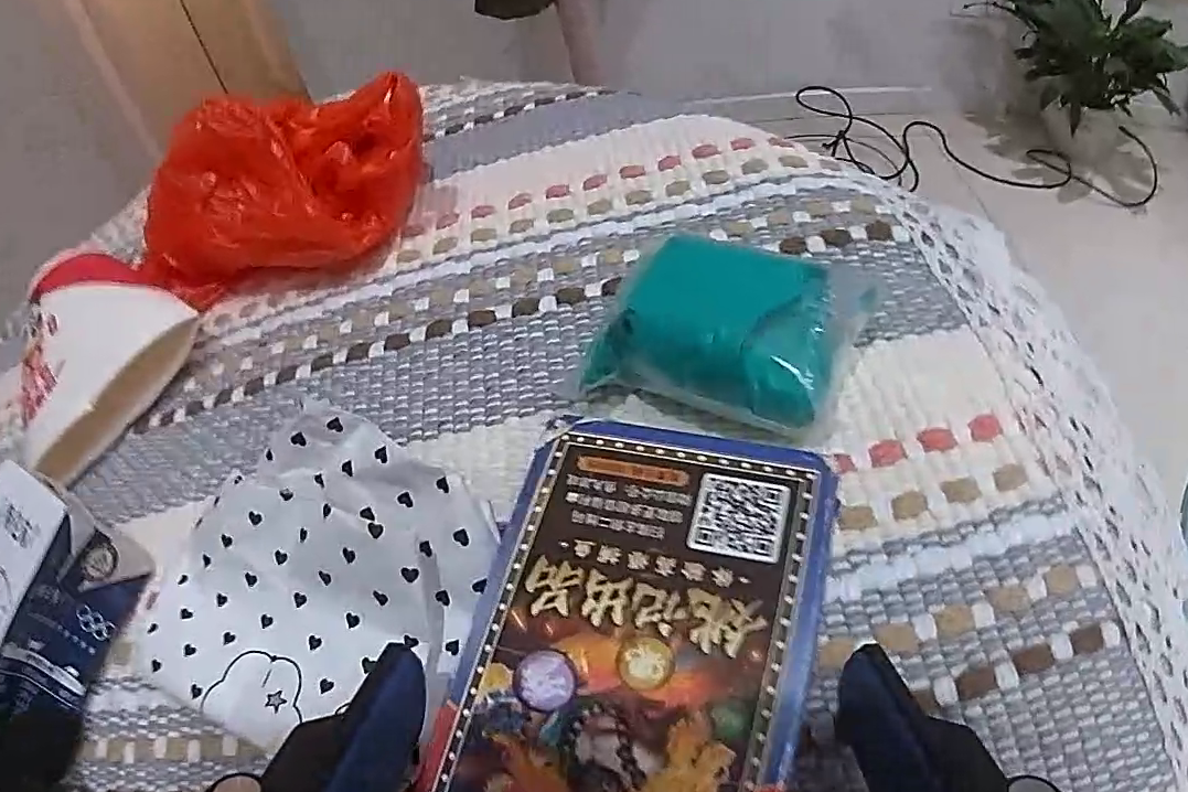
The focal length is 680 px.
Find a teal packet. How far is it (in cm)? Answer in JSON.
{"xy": [729, 334], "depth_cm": 13.4}
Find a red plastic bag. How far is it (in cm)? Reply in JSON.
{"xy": [289, 181], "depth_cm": 17.6}
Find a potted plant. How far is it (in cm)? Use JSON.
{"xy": [1093, 47], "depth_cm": 97.7}
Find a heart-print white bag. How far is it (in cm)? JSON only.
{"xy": [321, 577], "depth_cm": 13.1}
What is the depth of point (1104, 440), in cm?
13.8
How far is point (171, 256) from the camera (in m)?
0.193
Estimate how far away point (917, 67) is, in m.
1.375
